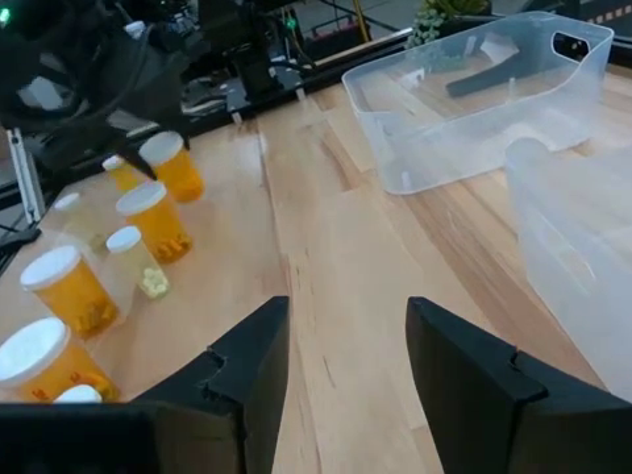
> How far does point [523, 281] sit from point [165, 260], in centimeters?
30.1 cm.
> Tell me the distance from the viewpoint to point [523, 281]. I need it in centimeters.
25.8 cm.
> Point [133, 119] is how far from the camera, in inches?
14.7 in.
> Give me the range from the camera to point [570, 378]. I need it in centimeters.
6.6 cm.
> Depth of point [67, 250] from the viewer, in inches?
13.1 in.
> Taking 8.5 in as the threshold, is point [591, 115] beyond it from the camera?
Yes.
